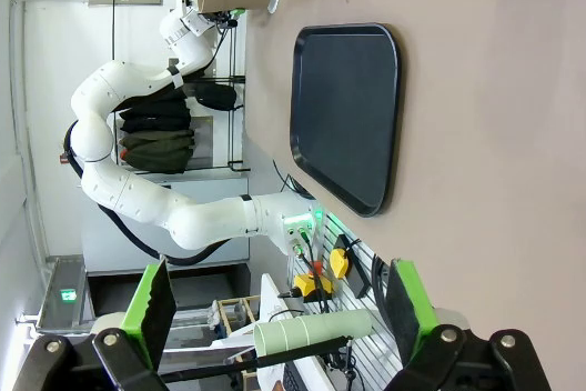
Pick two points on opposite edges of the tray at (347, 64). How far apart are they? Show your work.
True size: about 26.6 cm
Opposite edges: (340, 199), (349, 25)
Size in pixels = sqrt((349 - 340)^2 + (199 - 25)^2) = 174 px
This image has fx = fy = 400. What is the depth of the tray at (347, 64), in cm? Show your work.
Distance = focal length * true size / size in pixels = 400 * 26.6 / 174 = 61.1 cm
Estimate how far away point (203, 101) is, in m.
4.15
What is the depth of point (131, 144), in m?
3.99
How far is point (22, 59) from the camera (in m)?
3.64
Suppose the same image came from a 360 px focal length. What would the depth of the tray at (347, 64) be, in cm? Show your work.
Distance = focal length * true size / size in pixels = 360 * 26.6 / 174 = 55.0 cm
